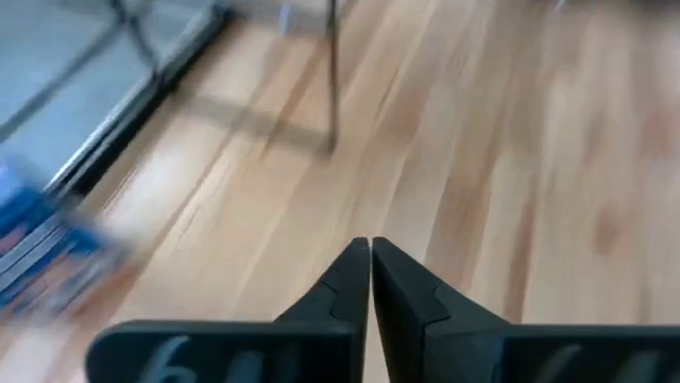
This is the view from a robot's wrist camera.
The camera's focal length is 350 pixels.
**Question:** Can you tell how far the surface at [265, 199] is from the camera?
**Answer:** About 0.329 m from the camera.

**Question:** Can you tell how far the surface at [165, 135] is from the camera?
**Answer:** About 0.363 m from the camera.

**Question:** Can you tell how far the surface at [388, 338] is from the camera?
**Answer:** About 0.083 m from the camera.

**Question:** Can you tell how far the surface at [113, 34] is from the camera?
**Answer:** About 0.435 m from the camera.

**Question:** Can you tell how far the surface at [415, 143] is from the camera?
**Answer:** About 0.362 m from the camera.

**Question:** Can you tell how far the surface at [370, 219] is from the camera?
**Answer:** About 0.320 m from the camera.

